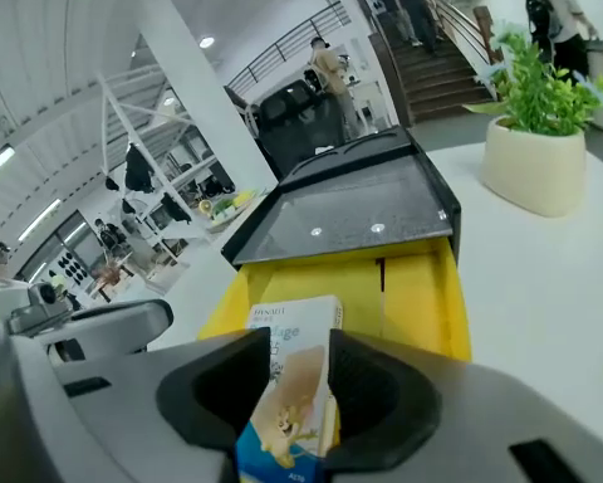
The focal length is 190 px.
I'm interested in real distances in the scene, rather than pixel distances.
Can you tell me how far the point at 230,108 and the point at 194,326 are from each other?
1506 mm

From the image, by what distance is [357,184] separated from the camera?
200 mm

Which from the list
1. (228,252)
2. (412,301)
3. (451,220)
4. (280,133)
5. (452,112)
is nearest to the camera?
(451,220)

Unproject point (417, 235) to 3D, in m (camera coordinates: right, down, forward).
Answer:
(0.075, -0.004, 0.112)

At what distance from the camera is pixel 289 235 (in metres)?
0.186

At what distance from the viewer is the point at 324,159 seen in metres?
0.285

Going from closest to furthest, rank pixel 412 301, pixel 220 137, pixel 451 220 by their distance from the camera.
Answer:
pixel 451 220 < pixel 412 301 < pixel 220 137

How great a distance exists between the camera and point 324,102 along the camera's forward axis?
883mm

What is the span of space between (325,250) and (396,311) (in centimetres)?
7.2

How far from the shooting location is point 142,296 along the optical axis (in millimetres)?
925

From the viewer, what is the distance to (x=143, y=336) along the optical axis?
0.100 m

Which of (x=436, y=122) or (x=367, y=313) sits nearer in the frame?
(x=367, y=313)

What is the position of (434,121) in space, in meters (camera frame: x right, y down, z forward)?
(1.747, -1.582, 1.949)

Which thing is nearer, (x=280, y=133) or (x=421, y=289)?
(x=421, y=289)

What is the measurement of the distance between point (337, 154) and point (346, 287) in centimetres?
20.8

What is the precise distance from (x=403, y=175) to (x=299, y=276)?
5.96 inches

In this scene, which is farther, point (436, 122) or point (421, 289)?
point (436, 122)

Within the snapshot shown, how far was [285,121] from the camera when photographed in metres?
0.987

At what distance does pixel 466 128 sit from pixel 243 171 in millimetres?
2287

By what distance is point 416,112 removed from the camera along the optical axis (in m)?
2.087

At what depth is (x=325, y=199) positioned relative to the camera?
8.16 inches

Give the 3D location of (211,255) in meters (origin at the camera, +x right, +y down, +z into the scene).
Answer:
(-0.212, 0.034, 0.424)

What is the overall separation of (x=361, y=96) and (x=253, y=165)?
2.071 meters
